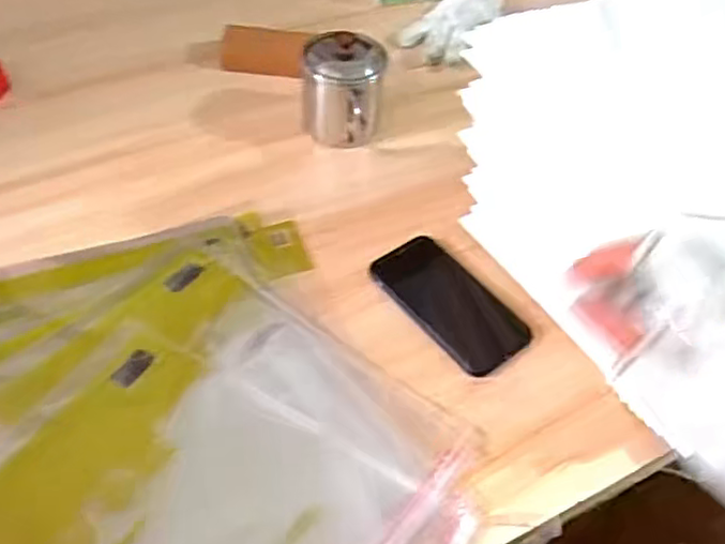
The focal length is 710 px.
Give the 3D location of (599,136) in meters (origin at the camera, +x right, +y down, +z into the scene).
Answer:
(0.197, -0.113, 0.588)

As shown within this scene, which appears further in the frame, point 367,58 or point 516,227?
point 367,58

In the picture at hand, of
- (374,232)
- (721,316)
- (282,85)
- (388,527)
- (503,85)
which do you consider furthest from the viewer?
(282,85)

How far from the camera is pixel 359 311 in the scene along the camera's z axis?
63.0cm

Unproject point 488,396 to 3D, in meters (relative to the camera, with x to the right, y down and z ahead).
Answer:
(0.104, 0.103, 0.582)

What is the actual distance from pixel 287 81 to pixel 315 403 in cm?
41.0

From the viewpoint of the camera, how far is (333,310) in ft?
2.070

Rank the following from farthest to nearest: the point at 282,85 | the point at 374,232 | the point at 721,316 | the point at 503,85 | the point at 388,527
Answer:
the point at 282,85
the point at 374,232
the point at 503,85
the point at 388,527
the point at 721,316

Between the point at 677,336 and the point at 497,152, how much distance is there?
37.5cm

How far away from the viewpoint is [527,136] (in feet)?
2.031

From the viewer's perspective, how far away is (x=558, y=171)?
61.7 cm

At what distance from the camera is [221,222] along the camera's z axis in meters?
0.687

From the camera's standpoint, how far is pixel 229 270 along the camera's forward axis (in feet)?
2.111

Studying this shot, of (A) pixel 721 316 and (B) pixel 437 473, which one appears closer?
(A) pixel 721 316

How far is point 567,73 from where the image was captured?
0.583 metres

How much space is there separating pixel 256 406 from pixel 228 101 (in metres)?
0.389

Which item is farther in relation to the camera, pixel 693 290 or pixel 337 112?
pixel 337 112

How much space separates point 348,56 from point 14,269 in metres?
0.373

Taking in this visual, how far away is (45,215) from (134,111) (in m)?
0.275

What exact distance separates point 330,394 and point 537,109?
297mm

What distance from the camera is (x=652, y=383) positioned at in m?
0.299

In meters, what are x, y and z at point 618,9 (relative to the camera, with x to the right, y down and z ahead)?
(0.203, -0.209, 0.562)

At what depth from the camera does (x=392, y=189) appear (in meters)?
0.747
